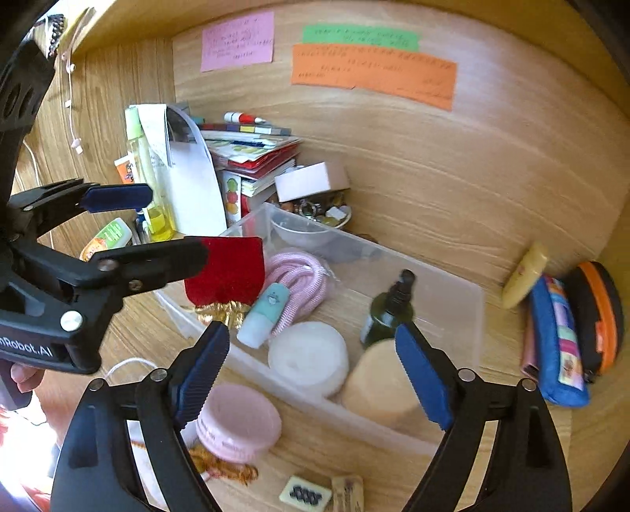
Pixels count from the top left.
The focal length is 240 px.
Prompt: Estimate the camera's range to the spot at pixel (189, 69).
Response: About 291 mm from the camera.

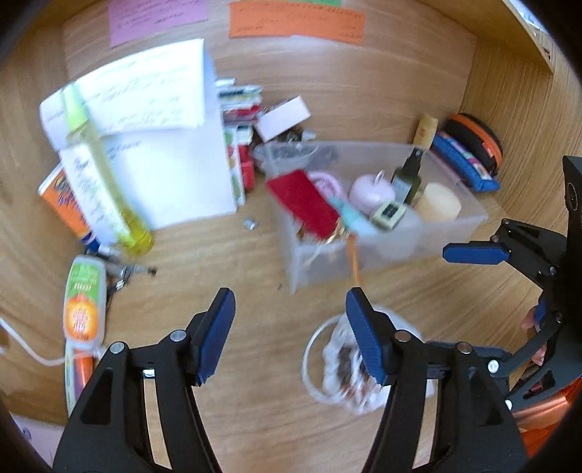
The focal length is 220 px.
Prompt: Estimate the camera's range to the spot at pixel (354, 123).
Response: About 373 mm from the camera.

